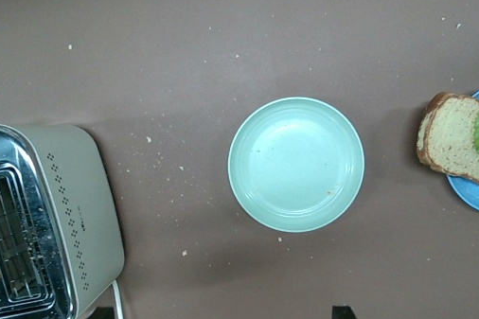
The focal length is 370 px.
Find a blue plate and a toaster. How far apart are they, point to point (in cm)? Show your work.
Blue plate: pixel (296, 161), depth: about 55.1 cm
Toaster: pixel (35, 184), depth: about 38.2 cm
Gap across the image: about 29.7 cm
Depth gap = 55.1 - 38.2 = 16.9 cm
Distance = sqrt(gap across the image^2 + depth gap^2) = sqrt(29.7^2 + 16.9^2) = 34.2 cm
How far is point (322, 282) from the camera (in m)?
0.579
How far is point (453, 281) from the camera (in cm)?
57.6
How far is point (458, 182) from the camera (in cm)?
54.2
